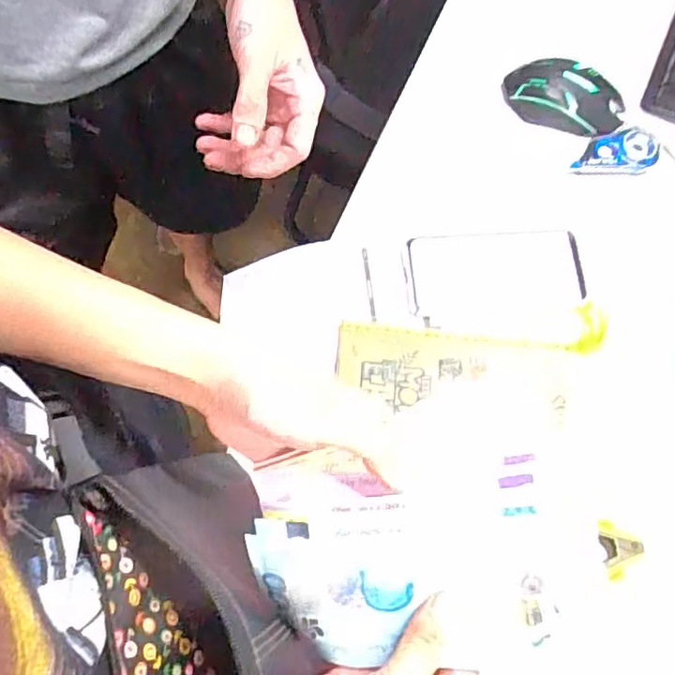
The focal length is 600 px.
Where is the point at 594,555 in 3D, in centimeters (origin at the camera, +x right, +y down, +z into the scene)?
(19.2, 16.3, 44.9)

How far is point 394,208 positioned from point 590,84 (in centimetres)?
23.0

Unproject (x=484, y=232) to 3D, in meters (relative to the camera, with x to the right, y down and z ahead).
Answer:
(0.134, -0.096, 0.548)

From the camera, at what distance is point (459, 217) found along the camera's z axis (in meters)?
0.548

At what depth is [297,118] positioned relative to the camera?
41.3cm

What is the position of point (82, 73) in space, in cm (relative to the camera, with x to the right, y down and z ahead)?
(-22.5, -23.2, 52.8)

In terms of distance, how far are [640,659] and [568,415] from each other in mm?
181

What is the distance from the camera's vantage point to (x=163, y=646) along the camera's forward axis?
12.64 inches

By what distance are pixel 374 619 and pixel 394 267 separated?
0.322 m

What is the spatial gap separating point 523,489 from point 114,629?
0.704 ft

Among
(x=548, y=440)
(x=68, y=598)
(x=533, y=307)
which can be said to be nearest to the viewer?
(x=68, y=598)

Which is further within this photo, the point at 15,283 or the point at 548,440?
the point at 548,440

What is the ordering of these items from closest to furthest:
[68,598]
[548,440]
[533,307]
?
[68,598] → [548,440] → [533,307]

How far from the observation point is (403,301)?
0.531m

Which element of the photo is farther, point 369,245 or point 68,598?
point 369,245

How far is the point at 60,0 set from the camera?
0.465 metres

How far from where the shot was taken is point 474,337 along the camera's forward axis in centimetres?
51.7

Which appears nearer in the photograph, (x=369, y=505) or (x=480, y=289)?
(x=369, y=505)

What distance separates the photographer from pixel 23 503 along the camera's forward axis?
259 millimetres

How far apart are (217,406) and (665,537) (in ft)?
1.294

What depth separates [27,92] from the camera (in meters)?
0.536

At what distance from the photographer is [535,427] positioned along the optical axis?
1.558 ft

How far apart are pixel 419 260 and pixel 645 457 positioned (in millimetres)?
257
